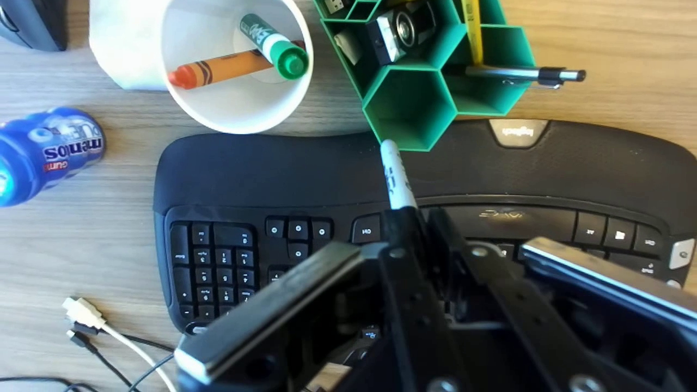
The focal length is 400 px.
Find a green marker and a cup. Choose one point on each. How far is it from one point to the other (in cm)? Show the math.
Green marker: at (284, 55), depth ≈ 21.7 cm
Cup: at (240, 105), depth ≈ 26.1 cm
Difference across the image ≈ 3.9 cm
Depth difference = 26.1 − 21.7 = 4.4 cm
Total distance = √(difference across the image² + depth difference²) = √(3.9² + 4.4²) = 5.9 cm
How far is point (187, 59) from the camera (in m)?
0.25
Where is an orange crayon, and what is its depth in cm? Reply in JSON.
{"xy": [209, 71], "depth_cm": 24.0}
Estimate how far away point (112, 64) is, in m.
0.33
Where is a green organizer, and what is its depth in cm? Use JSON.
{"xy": [415, 96], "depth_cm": 31.0}
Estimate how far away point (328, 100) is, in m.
0.34
